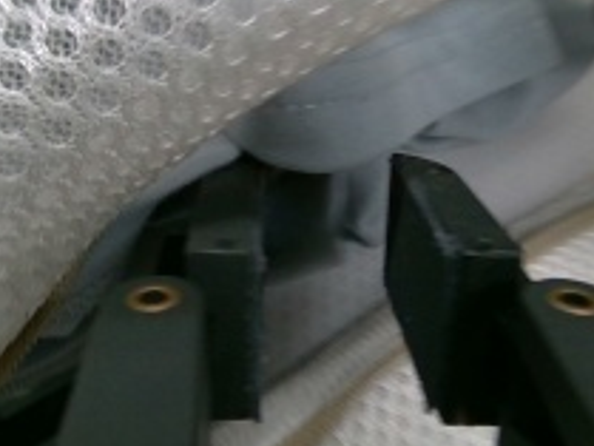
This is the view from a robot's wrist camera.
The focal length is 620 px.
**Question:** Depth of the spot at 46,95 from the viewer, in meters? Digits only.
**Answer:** 0.083

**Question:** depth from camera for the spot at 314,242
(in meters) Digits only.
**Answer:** 0.123

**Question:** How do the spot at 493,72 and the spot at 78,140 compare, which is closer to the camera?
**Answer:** spot at 78,140

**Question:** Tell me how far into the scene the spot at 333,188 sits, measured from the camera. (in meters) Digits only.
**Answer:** 0.123

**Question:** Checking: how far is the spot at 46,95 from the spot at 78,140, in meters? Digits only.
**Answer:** 0.008

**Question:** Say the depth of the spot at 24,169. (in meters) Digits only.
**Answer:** 0.086

